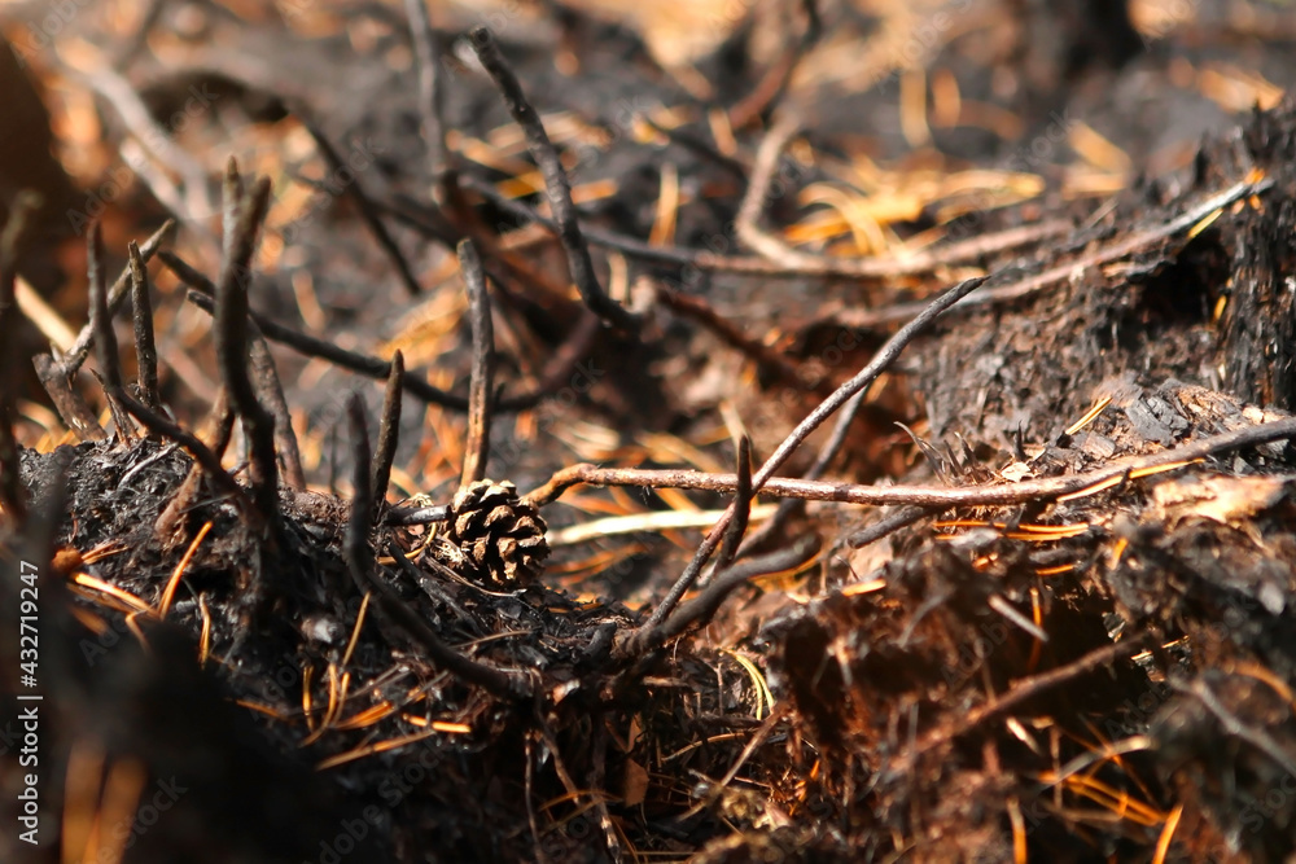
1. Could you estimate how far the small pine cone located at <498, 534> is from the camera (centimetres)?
40.4 centimetres.
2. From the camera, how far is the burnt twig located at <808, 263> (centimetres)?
55.6 centimetres.
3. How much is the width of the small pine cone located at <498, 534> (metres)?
0.036 metres.
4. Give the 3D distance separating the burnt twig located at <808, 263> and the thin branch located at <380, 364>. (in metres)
0.193 metres.
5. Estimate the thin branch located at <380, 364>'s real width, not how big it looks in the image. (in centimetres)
0.6 centimetres.
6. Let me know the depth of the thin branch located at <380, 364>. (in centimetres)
47.4 centimetres.
